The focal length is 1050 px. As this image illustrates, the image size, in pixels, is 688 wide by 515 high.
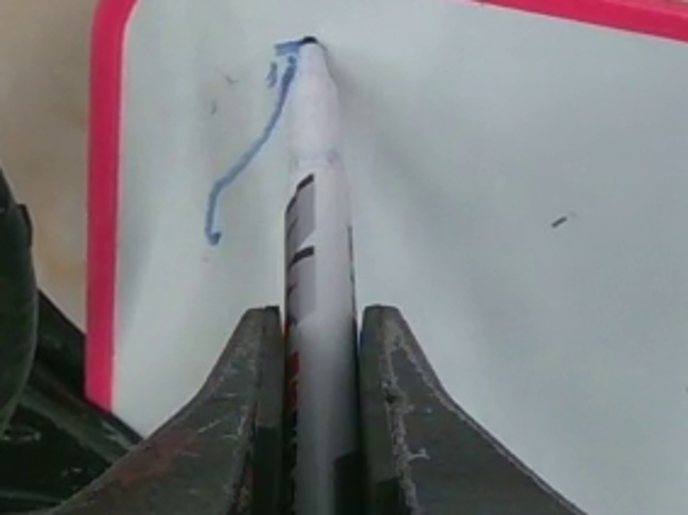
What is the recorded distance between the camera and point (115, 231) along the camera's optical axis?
0.672 feet

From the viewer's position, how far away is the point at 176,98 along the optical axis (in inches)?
7.35

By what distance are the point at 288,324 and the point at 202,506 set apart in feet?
0.17

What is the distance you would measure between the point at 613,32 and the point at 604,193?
1.17 inches

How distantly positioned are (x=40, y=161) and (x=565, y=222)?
0.28 metres

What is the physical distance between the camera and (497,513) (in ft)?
0.25

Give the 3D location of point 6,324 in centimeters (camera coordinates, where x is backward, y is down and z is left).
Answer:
(-16.4, 1.0, 5.2)

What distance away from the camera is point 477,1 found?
0.559 ft

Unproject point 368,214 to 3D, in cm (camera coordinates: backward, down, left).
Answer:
(-19.5, -0.8, -0.5)

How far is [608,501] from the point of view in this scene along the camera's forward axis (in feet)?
0.73

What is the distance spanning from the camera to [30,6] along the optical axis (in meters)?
0.43

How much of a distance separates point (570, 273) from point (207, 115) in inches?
2.86

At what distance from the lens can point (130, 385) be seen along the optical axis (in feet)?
0.72

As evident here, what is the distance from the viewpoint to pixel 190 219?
201mm

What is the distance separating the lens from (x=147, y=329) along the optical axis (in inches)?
8.38

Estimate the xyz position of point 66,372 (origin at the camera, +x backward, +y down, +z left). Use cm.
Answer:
(-23.2, 2.5, 6.0)
